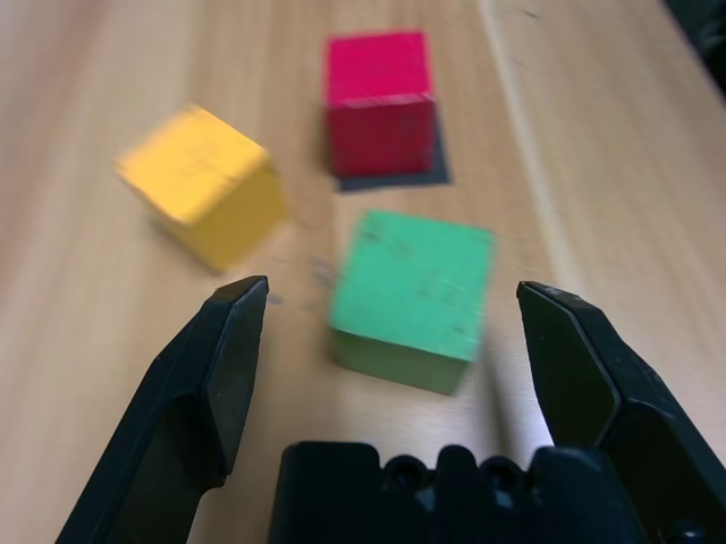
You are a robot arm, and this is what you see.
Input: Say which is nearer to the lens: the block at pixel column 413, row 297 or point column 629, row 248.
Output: Out of the block at pixel column 413, row 297 and point column 629, row 248, closest to the camera is the block at pixel column 413, row 297.
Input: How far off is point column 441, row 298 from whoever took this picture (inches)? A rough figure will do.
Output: In camera coordinates, point column 441, row 298 has a depth of 5 in.
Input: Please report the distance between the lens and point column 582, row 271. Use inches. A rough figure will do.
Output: Point column 582, row 271 is at a depth of 6 in.
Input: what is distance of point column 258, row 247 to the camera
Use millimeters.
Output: The distance between the lens and point column 258, row 247 is 179 mm.
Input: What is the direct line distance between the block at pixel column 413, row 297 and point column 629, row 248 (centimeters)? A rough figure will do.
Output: The vector from the block at pixel column 413, row 297 to point column 629, row 248 has a length of 10 cm.
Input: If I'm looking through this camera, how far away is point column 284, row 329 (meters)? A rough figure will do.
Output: The estimated depth of point column 284, row 329 from the camera is 0.16 m.
